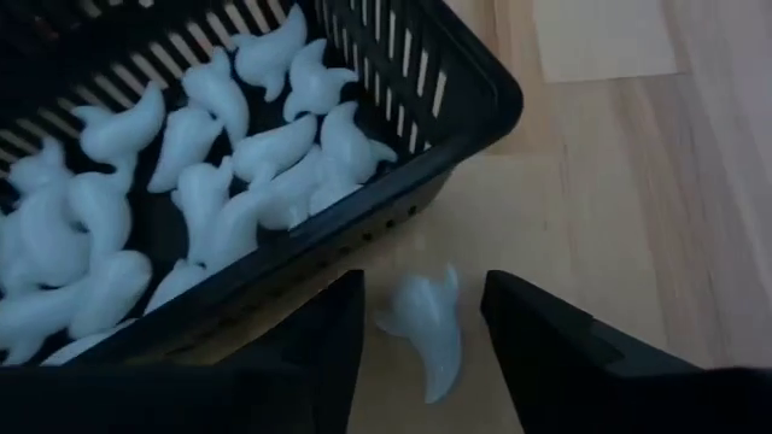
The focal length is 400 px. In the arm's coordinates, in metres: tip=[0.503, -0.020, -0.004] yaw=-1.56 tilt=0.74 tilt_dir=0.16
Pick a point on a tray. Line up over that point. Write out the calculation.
Tray: pixel (465, 133)
Where the gripper would land: (426, 286)
Error right in the image ≈ 0.009 m
Error up in the image ≈ 0.017 m
Image right, in the arm's axes = (cos(yaw), sin(yaw)) = (cos(-1.56), sin(-1.56)) = (0.011, -1.000)
Image up, in the arm's axes = (-sin(yaw), cos(yaw)) = (1.000, 0.011)
Move = error right × image right + error up × image up = 0.009 × (0.011, -1.000) + 0.017 × (1.000, 0.011) = (0.017, -0.009) m
Goal = tip + move = (0.503, -0.020) + (0.017, -0.009) = (0.520, -0.029) m
Distance to move = √(0.017² + (-0.009)²) = 0.019 m
Lined up to begin with (within 0.02 m)? 0.019 < 0.02, so yes
